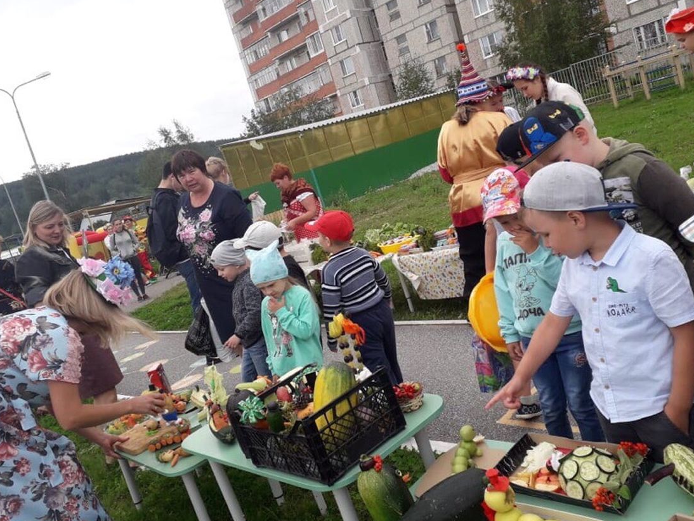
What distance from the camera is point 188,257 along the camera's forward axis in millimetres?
5181

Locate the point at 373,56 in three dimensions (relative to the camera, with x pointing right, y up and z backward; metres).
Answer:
(1.86, 14.34, -42.07)

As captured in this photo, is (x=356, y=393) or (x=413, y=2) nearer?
(x=356, y=393)

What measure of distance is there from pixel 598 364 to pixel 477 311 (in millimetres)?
1150

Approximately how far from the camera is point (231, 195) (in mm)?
4838

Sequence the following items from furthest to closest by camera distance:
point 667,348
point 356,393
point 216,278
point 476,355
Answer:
point 216,278 → point 476,355 → point 356,393 → point 667,348

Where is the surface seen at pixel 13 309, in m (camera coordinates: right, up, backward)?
(-4.34, -0.63, -8.05)

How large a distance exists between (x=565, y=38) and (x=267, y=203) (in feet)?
42.0

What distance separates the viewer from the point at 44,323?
2905 mm

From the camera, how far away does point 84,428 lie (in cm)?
326

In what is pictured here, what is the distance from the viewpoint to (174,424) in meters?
3.81

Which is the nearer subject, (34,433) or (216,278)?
(34,433)

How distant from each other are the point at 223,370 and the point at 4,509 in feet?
15.4

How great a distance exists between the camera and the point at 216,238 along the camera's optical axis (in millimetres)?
4728

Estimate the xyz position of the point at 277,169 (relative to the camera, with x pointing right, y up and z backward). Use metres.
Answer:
(-0.82, 1.08, -7.16)

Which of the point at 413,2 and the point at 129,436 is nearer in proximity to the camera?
the point at 129,436

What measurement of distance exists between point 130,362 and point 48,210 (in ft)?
16.3

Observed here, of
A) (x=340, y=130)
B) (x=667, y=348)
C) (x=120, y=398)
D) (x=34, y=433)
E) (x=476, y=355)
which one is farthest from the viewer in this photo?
(x=340, y=130)

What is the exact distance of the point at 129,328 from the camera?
3.16m

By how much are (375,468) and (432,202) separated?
11567 mm

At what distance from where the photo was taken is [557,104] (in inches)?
104

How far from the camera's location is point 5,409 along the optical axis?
2.87 meters

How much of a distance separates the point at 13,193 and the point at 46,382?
232 ft
